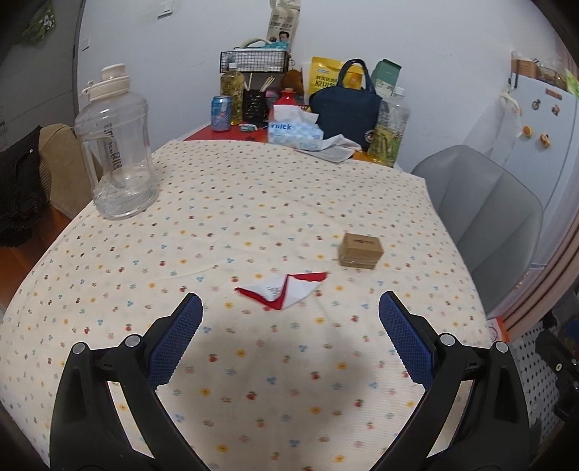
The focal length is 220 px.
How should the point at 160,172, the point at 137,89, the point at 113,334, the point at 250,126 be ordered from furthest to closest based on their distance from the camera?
the point at 137,89 > the point at 250,126 > the point at 160,172 > the point at 113,334

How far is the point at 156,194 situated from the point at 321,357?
338 millimetres

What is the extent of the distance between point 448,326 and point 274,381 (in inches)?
8.15

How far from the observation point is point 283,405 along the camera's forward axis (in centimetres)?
13.5

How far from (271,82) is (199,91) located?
1.266 ft

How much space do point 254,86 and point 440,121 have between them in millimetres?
862

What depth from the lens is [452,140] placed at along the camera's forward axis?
32.70 inches

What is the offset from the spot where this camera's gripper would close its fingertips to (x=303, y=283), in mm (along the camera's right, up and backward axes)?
(14, -16, -86)

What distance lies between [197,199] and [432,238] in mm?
399

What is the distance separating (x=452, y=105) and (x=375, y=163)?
0.697 metres

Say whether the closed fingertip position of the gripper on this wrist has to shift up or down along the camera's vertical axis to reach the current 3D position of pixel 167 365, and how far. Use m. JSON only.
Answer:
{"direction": "down", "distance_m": 0.017}

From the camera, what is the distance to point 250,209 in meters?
0.323

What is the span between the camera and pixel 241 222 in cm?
29.5

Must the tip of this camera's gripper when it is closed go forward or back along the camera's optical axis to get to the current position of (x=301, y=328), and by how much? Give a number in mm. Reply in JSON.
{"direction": "forward", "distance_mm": 61}

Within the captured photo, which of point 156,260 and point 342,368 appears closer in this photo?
point 342,368

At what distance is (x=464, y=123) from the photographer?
75.6 cm

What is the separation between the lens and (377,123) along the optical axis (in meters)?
0.526

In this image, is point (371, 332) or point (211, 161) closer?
point (371, 332)

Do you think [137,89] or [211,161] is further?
[137,89]

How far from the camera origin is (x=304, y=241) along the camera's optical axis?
284mm

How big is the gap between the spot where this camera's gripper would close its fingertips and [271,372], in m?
0.086

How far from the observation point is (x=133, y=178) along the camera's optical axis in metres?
0.260

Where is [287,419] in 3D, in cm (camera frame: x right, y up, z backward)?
(-0.2, -14.3, -12.5)

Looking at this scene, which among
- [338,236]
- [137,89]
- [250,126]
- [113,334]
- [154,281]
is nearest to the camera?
[113,334]

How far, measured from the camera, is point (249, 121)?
29.57 inches

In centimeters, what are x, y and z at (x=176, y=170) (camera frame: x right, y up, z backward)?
(-22.8, 12.4, -39.6)

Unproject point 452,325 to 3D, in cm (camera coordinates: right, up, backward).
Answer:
(19.8, -11.3, -19.9)
